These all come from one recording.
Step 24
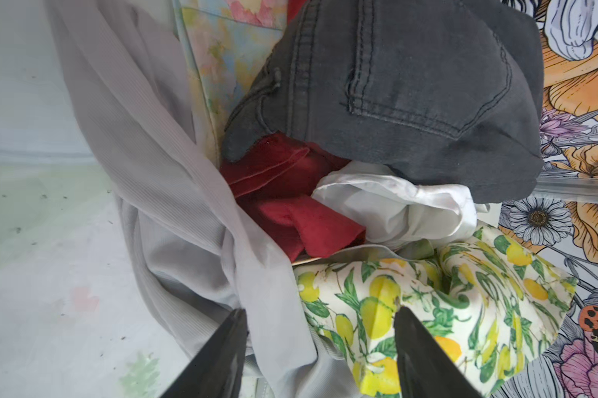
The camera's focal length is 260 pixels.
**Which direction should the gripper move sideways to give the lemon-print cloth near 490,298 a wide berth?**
Left.

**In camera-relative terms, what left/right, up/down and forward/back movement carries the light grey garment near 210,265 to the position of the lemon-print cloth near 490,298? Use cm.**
17.5 centimetres right / 2.1 centimetres down / 0.4 centimetres forward.

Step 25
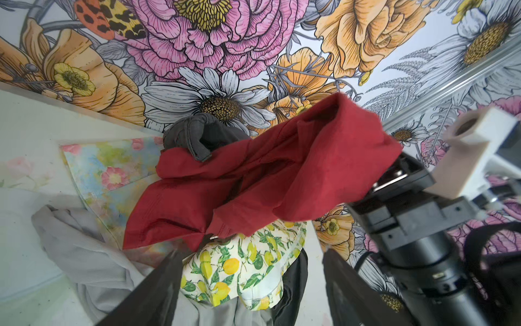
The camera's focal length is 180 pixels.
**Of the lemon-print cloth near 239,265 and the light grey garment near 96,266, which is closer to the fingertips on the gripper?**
The lemon-print cloth.

